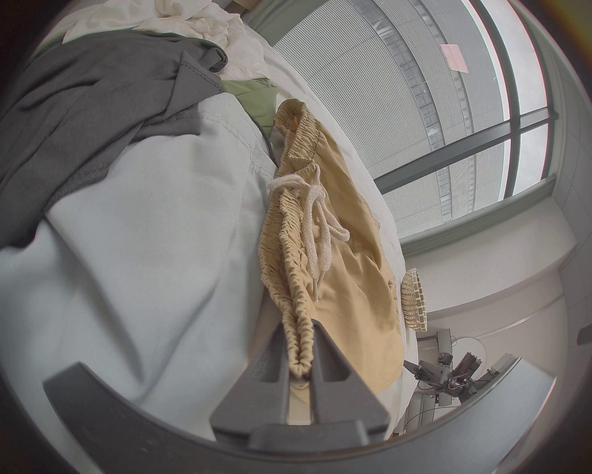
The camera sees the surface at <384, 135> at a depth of 40 in.
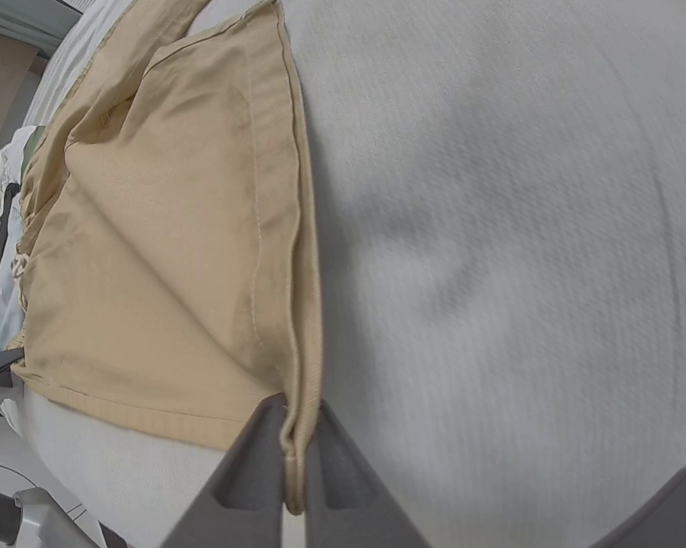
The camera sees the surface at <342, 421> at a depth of 4 in.
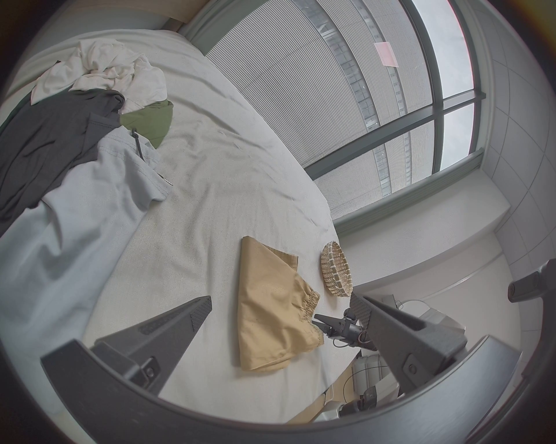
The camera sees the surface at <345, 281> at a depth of 28 in.
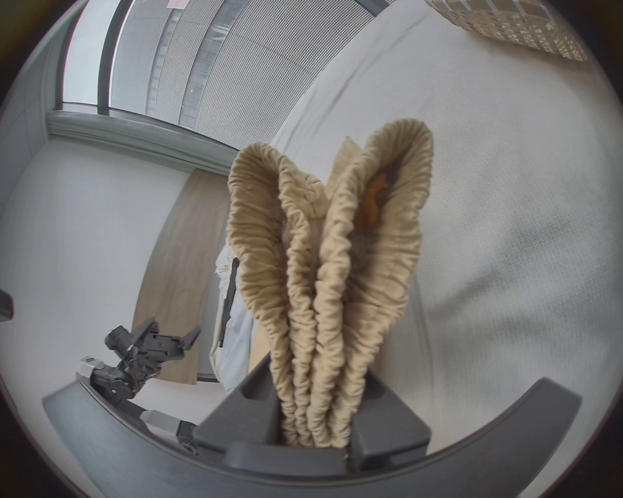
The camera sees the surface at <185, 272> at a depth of 34 in.
